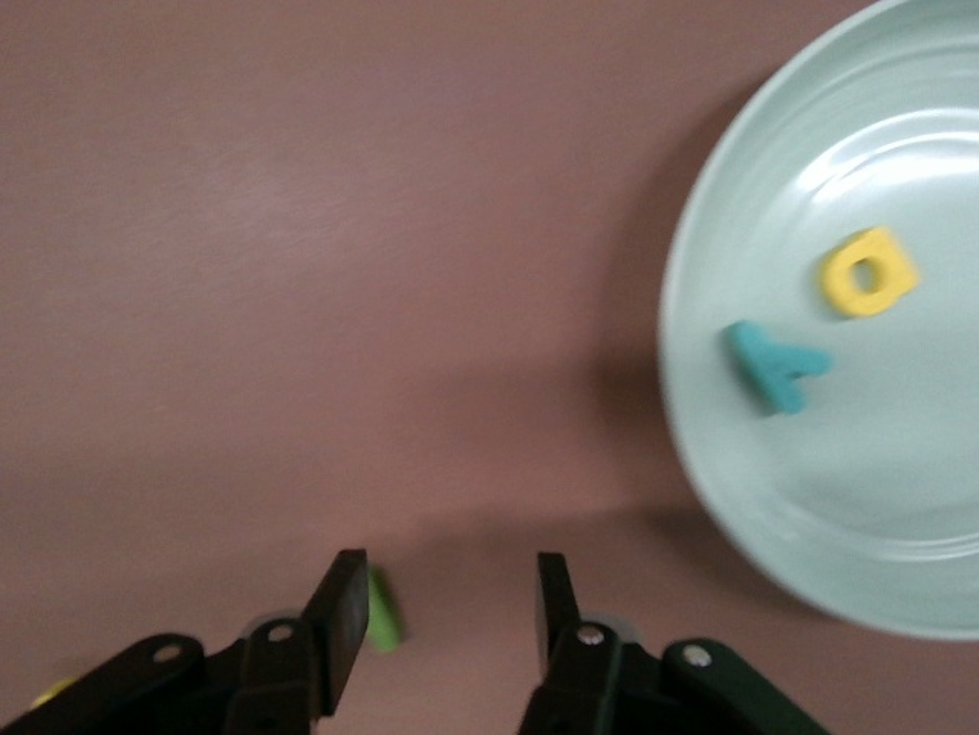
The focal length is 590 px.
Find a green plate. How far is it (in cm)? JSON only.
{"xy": [848, 496], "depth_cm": 20.3}
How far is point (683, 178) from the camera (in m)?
0.195
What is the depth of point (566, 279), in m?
0.199
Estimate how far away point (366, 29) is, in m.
0.190
